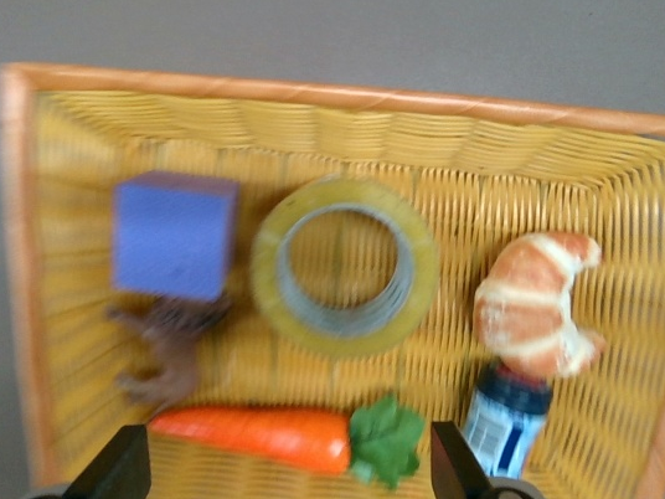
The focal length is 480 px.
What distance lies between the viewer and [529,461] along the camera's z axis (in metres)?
0.36

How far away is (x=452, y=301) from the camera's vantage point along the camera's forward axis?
33.8 centimetres

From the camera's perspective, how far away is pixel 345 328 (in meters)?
0.31

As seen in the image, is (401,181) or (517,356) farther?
(401,181)

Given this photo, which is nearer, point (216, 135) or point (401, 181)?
point (216, 135)

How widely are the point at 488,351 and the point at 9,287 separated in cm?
34.9

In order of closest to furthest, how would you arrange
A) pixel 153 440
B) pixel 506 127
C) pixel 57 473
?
pixel 506 127 < pixel 57 473 < pixel 153 440

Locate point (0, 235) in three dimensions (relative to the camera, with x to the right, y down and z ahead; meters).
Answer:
(-0.237, -0.010, 0.335)

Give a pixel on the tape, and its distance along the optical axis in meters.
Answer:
[345, 267], 0.336 meters

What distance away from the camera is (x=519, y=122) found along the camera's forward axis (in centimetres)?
25.8

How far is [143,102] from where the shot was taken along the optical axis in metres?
0.26

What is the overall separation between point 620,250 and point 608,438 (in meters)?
0.13

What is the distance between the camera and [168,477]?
0.33m

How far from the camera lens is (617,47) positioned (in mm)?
313

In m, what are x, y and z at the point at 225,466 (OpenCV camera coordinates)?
(-0.076, 0.153, 0.335)

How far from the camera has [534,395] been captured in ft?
1.02

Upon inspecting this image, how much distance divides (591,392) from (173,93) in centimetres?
33.4

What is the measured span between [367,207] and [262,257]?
0.223 ft
